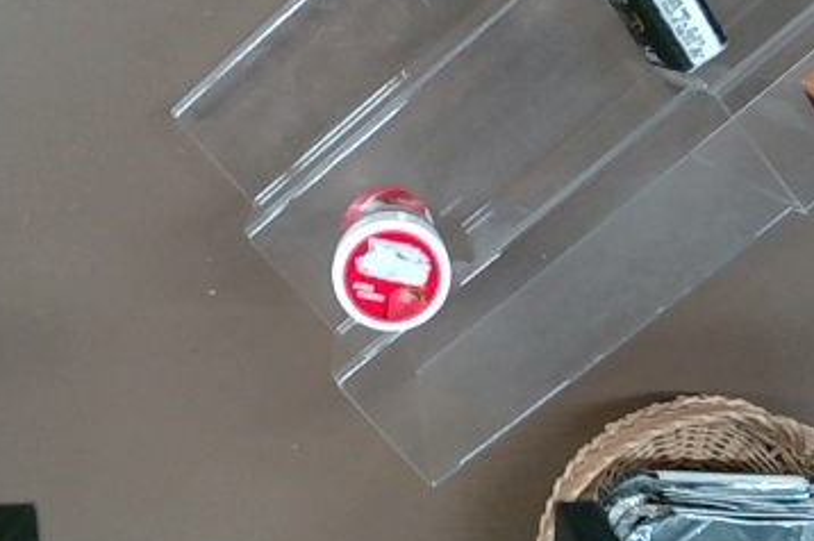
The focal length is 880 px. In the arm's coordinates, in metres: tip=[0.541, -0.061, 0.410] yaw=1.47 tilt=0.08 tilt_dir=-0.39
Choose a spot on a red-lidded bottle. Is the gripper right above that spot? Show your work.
Red-lidded bottle: pixel (394, 269)
Going straight down, the gripper lands at: (358, 158)
Gap right in the image ~ 0.021 m
Gap up in the image ~ -0.026 m
Image right, in the arm's axes = (cos(yaw), sin(yaw)) = (cos(1.47), sin(1.47)) = (0.101, 0.995)
Image up, in the arm's axes = (-sin(yaw), cos(yaw)) = (-0.995, 0.101)
Move = gap right * image right + gap up * image up = 0.021 * (0.101, 0.995) + (-0.026) * (-0.995, 0.101) = (0.028, 0.018) m
New position = tip + move = (0.541, -0.061) + (0.028, 0.018) = (0.569, -0.043) m
Distance to move = sqrt(0.028**2 + 0.018**2) = 0.033 m
Lined up (within 0.02 m)? 0.033 >= 0.02, so no
